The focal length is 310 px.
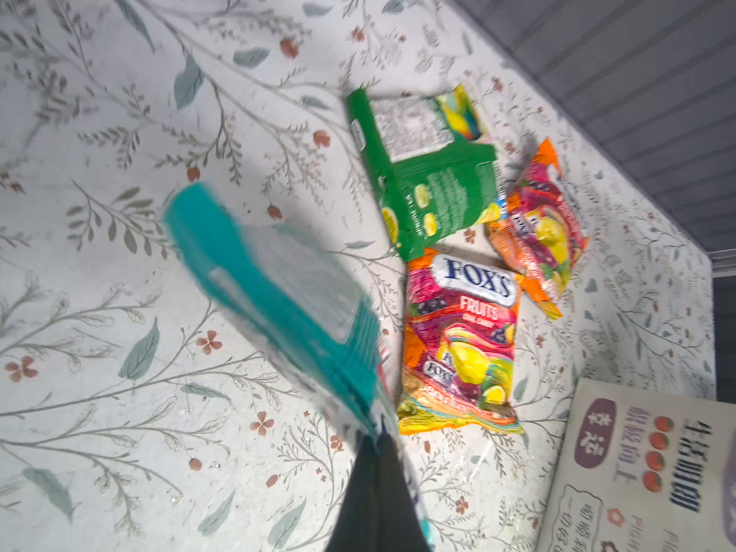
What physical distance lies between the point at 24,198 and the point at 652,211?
0.761 m

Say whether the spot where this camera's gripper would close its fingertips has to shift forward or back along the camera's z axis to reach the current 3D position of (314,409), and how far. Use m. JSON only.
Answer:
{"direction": "forward", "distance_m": 0.136}

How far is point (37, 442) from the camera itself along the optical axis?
16.6 cm

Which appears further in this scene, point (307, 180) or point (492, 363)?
point (492, 363)

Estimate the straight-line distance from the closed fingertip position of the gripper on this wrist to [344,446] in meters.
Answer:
0.159

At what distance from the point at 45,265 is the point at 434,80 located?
35.0 centimetres

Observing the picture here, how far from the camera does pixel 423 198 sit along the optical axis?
0.263 metres

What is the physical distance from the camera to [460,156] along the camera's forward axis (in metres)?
0.283

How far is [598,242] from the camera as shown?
43.0 centimetres

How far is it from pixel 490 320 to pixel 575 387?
19.0 centimetres

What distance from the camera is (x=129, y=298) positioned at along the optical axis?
0.625ft

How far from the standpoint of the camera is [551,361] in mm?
353

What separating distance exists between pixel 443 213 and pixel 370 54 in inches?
6.41

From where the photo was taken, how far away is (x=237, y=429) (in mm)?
206

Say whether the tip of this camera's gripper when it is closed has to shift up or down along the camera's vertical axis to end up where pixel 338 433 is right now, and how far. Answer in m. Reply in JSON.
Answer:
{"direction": "down", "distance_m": 0.060}

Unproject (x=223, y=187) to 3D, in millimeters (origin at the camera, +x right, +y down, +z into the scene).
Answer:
(-102, -58, 222)

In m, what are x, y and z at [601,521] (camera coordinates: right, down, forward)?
(0.208, 0.204, 0.269)

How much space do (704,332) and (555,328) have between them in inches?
16.94

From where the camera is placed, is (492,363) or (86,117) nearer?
(86,117)

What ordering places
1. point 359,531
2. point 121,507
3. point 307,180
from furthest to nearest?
point 307,180 → point 121,507 → point 359,531

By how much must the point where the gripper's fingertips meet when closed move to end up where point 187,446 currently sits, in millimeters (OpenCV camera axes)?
(-112, 47, 99)

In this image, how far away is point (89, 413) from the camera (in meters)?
0.176

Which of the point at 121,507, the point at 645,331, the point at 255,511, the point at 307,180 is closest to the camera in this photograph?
the point at 121,507

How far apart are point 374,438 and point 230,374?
0.151 meters

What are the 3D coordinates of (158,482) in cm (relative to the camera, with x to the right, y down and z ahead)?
(-12.3, 11.4, 18.5)

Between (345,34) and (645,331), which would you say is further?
(645,331)

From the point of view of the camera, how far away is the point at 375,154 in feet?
0.852
